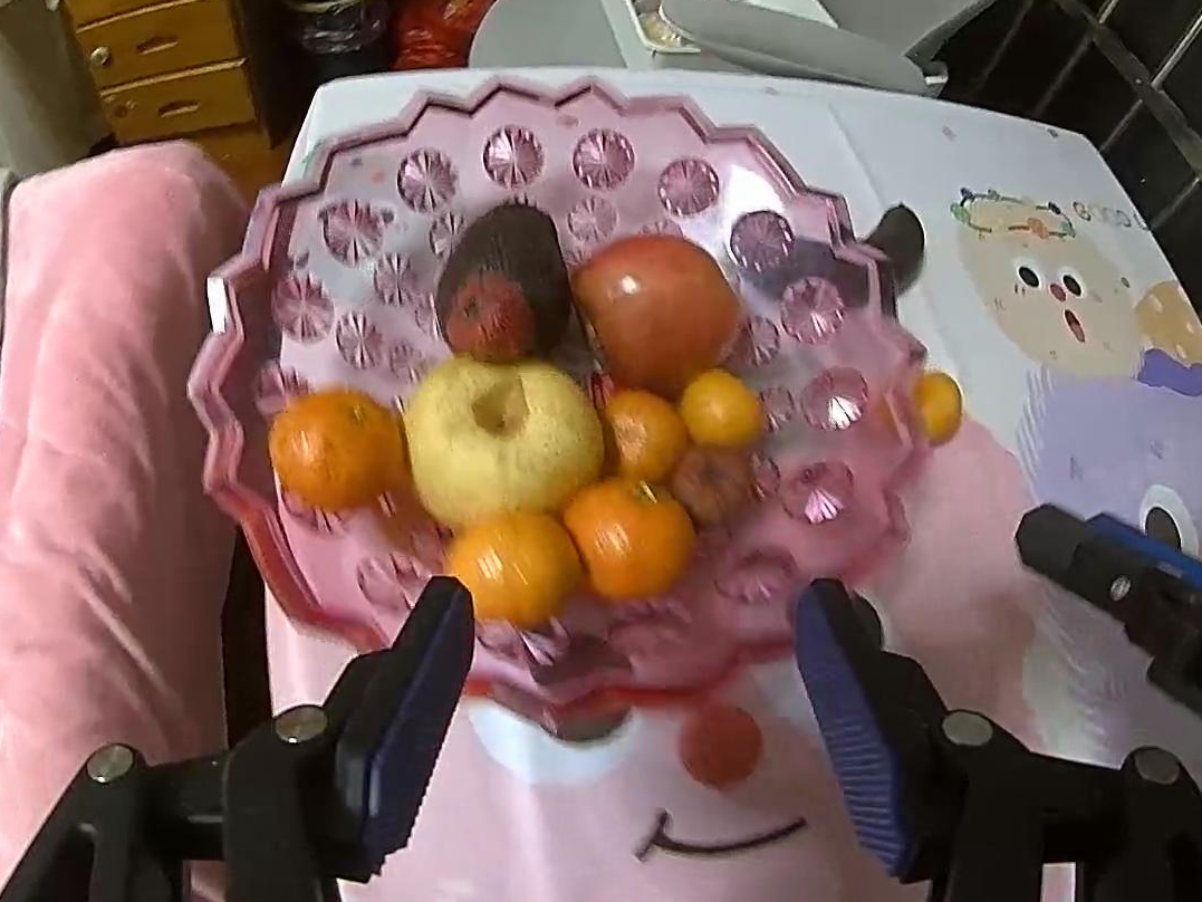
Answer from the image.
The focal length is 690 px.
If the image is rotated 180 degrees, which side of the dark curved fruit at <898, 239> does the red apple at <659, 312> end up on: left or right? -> right
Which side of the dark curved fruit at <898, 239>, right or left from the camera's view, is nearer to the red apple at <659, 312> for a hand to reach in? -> left
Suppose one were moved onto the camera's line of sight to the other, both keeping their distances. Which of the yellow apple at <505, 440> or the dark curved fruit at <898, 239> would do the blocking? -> the yellow apple
